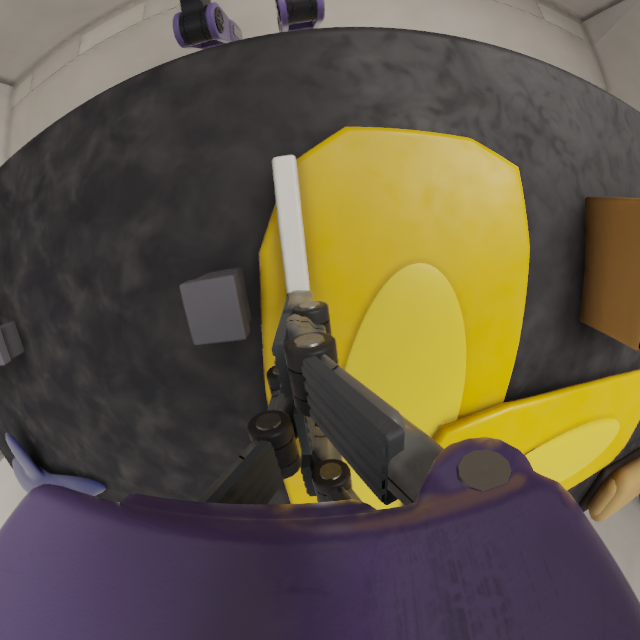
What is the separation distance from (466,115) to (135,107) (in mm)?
283

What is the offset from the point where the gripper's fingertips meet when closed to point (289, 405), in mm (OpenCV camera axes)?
(-4, 6, -41)

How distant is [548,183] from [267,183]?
10.14 inches

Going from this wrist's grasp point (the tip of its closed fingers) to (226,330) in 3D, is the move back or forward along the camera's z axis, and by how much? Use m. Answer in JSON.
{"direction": "forward", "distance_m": 0.040}

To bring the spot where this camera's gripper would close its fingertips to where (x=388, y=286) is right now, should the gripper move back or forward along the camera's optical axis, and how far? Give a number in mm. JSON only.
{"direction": "forward", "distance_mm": 61}

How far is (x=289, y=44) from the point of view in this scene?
6.22 inches

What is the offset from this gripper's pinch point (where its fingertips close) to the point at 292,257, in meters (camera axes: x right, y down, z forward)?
(-0.011, -0.067, 0.045)

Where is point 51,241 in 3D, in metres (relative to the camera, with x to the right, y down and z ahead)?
(-0.275, -0.080, 0.199)

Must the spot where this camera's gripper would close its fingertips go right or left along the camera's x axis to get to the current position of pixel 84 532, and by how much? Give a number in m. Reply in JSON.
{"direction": "left", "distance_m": 0.024}

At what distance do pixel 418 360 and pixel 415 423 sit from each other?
2.58 inches

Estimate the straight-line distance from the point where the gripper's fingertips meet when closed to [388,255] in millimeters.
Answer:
108

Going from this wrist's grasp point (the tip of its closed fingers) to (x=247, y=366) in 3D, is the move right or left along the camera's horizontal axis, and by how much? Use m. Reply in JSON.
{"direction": "left", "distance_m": 0.055}

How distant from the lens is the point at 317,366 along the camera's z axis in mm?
68

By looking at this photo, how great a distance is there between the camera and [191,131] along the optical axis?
0.591ft

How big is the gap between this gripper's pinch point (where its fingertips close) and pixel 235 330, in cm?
6.6

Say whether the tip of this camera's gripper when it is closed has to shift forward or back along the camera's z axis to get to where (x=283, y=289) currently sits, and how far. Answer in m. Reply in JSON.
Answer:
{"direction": "forward", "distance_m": 0.064}

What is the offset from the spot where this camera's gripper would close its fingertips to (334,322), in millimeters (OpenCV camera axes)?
(18, -23, 73)

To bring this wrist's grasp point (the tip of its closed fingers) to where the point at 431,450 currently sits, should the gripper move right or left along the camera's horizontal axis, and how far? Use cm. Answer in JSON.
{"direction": "right", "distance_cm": 2.6}

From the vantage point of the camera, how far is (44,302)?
0.218 meters

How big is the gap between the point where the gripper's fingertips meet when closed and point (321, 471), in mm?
57
